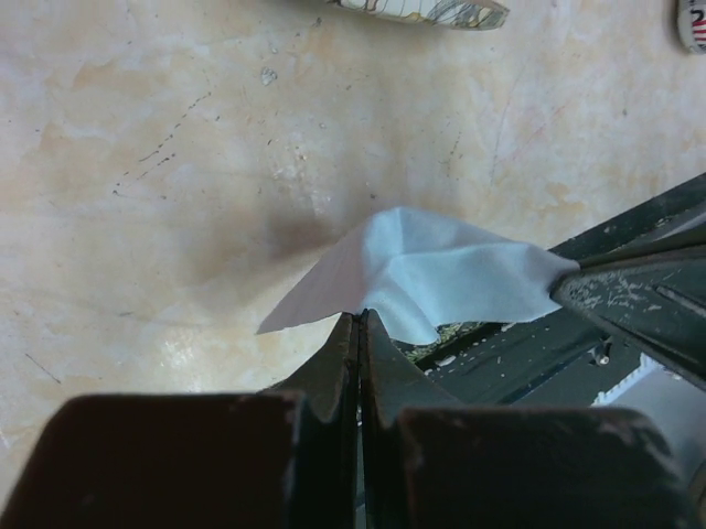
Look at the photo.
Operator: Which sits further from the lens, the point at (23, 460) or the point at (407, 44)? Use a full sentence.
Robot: Of the point at (407, 44) and the point at (23, 460), the one sitting further away is the point at (407, 44).
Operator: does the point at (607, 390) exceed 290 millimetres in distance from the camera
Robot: Yes.
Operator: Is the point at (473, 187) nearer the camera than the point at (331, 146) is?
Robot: No.
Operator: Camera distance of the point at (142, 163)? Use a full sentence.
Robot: Along the camera's viewing axis, the point at (142, 163) is 206 millimetres out.
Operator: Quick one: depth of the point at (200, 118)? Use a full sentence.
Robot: The distance between the lens and the point at (200, 118) is 215 millimetres.
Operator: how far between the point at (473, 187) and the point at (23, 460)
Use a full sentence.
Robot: The distance from the point at (473, 187) to the point at (23, 460) is 297 millimetres.
